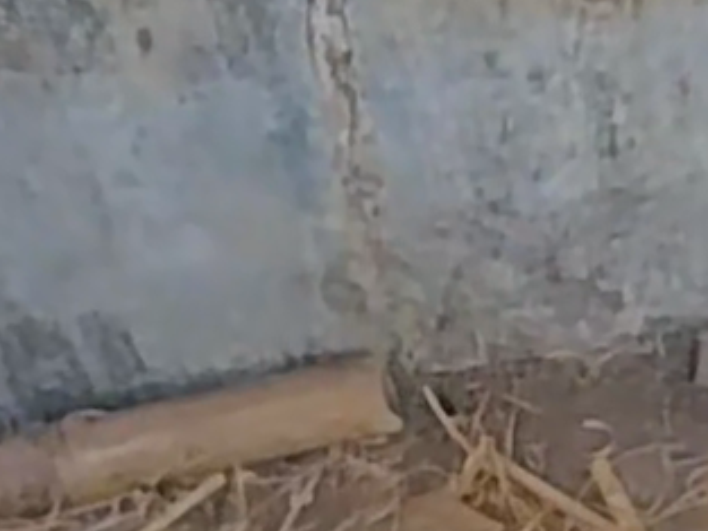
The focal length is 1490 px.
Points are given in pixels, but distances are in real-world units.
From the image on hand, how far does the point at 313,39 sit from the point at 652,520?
42.3 cm

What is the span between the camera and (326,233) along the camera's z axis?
3.540 ft

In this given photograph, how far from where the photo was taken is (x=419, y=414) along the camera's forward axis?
3.854 feet

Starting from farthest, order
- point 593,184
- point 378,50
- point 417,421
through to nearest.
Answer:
1. point 417,421
2. point 593,184
3. point 378,50

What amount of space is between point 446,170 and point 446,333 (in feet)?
0.604

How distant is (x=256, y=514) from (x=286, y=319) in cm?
14.9

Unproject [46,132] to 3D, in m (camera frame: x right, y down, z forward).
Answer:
(-0.193, -0.084, 0.983)

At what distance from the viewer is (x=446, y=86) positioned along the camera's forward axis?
3.210 ft

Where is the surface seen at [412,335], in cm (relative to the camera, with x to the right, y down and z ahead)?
(4.6, 5.5, 117.6)

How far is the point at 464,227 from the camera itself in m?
1.082

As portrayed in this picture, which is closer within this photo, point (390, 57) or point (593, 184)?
point (390, 57)

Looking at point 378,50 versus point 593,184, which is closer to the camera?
point 378,50

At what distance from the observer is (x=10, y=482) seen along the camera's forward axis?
45.53 inches

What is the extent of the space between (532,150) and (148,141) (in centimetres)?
25.6

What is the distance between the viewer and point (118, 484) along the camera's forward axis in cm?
115.7

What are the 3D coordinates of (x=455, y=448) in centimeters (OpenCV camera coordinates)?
(7.8, 14.0, 114.0)

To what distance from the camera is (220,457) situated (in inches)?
45.67

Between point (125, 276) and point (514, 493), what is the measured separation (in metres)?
0.323

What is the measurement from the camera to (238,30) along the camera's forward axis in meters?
0.939

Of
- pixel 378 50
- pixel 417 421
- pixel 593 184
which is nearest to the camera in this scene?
pixel 378 50

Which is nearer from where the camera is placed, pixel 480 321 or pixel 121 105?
pixel 121 105

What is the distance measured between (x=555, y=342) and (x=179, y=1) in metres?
0.441

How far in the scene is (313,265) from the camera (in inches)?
43.42
